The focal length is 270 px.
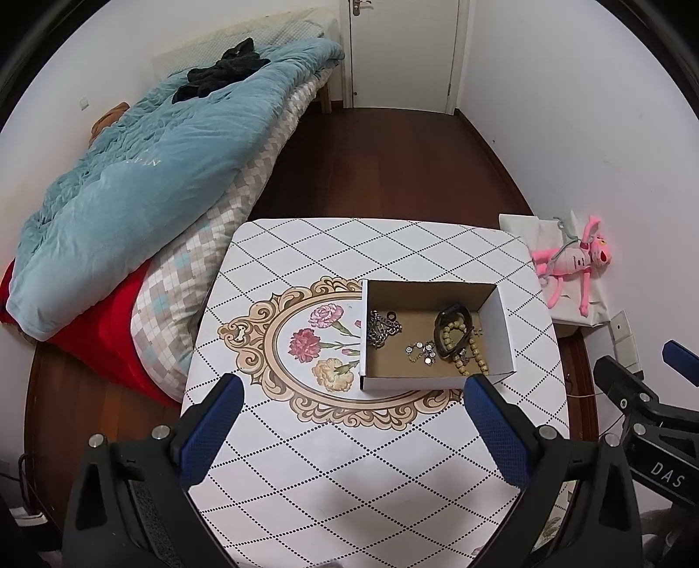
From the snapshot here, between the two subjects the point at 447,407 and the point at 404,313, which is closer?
the point at 447,407

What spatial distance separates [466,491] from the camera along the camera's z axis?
0.796ft

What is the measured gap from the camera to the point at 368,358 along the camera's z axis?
339 millimetres

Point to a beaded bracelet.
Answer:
(468, 355)

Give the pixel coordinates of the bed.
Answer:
[131,188]

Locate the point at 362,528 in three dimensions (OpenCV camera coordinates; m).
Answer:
(0.012, 0.270, 0.227)

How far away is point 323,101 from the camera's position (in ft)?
5.423

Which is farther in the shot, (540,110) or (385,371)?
(540,110)

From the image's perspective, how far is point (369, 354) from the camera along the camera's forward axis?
0.341 meters

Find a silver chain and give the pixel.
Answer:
[381, 329]

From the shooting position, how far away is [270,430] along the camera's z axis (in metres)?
0.292

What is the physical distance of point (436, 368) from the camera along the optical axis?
0.328m

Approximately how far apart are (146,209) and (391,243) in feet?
1.400

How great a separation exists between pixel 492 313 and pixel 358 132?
165.1 centimetres

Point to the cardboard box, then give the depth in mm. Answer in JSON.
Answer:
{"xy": [437, 378], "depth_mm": 257}

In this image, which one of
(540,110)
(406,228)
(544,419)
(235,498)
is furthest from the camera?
(540,110)

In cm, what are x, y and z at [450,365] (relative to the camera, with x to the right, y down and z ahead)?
(12.9, 9.0, 33.0)

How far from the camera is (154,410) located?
0.667 m

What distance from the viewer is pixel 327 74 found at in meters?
1.206

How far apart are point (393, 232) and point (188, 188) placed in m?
0.383

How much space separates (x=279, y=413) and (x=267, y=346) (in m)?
0.094

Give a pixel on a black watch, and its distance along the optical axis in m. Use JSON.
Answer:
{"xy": [453, 324], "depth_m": 0.350}
